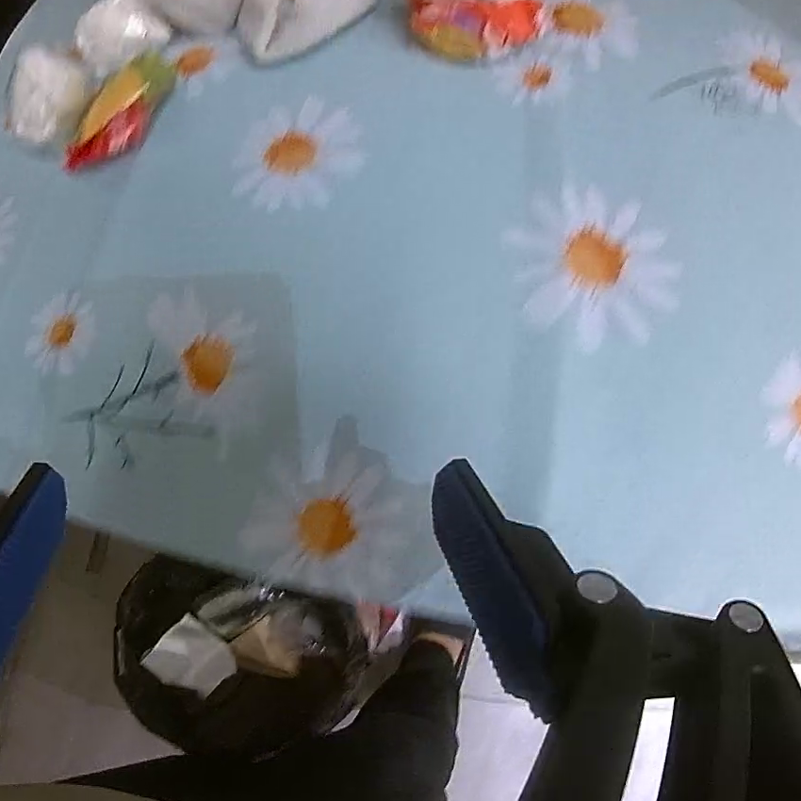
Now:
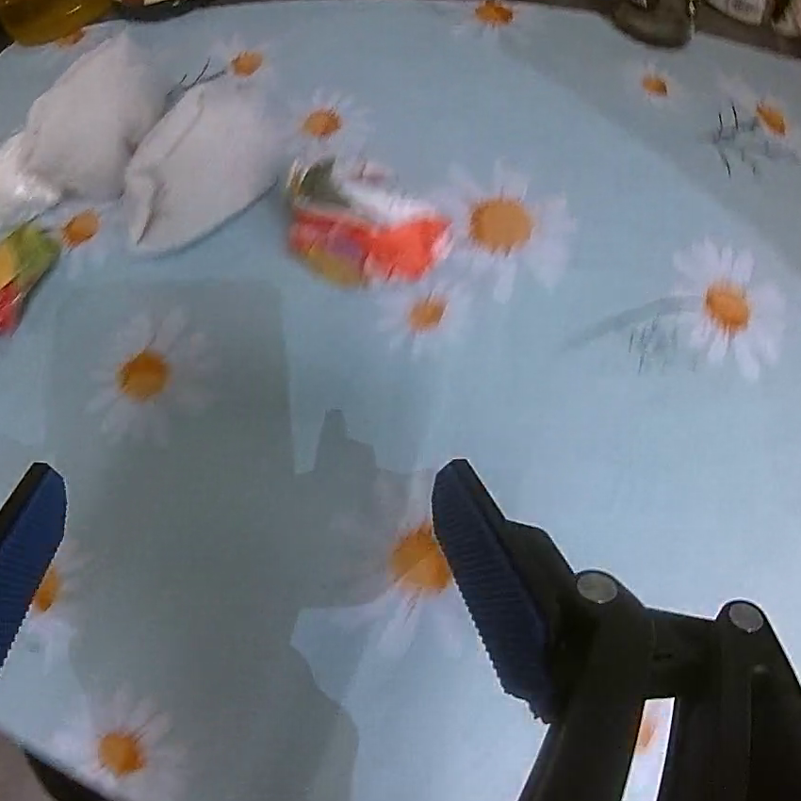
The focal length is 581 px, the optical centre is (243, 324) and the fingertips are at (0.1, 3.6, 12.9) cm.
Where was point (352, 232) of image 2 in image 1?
[469, 7]
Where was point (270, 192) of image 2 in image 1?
[377, 7]
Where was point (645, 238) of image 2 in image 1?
[692, 28]
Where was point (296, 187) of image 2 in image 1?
out of view
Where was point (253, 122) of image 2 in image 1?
out of view
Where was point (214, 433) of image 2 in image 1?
[369, 185]
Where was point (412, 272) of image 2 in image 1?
[521, 41]
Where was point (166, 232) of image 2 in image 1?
[292, 36]
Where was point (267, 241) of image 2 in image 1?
[383, 41]
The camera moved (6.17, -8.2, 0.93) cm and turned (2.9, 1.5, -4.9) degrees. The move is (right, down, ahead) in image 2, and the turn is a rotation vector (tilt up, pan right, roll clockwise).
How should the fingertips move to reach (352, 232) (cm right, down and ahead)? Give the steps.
Match in image 1: (469, 7)
Lens distortion: too large to triangulate
Estimated depth ≈ 20.5 cm
Right of the camera = (x - centre x) × depth / focal length = (352 - 243) × 20.5 / 581 = 3.8 cm
Down from the camera = (y - centre y) × depth / focal length = (232 - 324) × 20.5 / 581 = -3.2 cm
Offset = (right, down, depth) - fingertips = (3.8, -3.2, 20.5) - (0.1, 3.6, 12.9) = (3.7, -6.8, 7.6) cm
If I closed now, would that point be between the fingertips? no
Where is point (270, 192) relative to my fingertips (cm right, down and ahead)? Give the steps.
Match in image 1: (377, 7)
Lens distortion: too large to triangulate
Estimated depth ≈ 26.4 cm
Right of the camera = (x - centre x) × depth / focal length = (270 - 243) × 26.4 / 581 = 1.2 cm
Down from the camera = (y - centre y) × depth / focal length = (192 - 324) × 26.4 / 581 = -6.0 cm
Offset = (right, down, depth) - fingertips = (1.2, -6.0, 26.4) - (0.1, 3.6, 12.9) = (1.1, -9.6, 13.5) cm
If I closed now, would that point be between the fingertips? no
